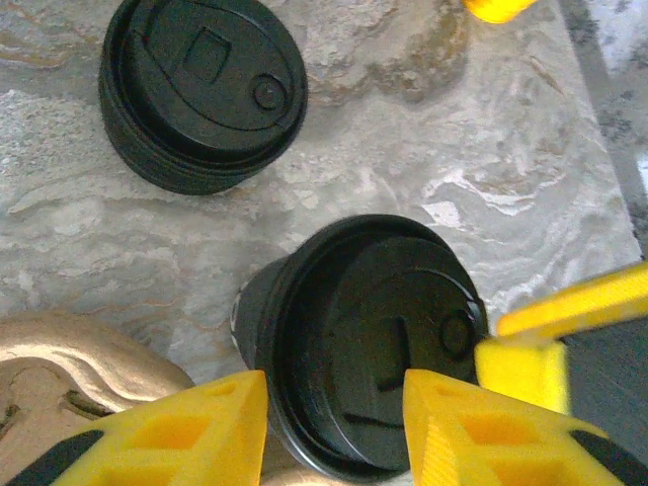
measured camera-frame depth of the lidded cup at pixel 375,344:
11.8cm
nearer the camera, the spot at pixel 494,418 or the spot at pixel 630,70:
The spot at pixel 494,418
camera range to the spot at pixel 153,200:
21.1cm
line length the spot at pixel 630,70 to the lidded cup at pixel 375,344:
48.8cm
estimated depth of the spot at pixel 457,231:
30.3cm
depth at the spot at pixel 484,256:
31.3cm
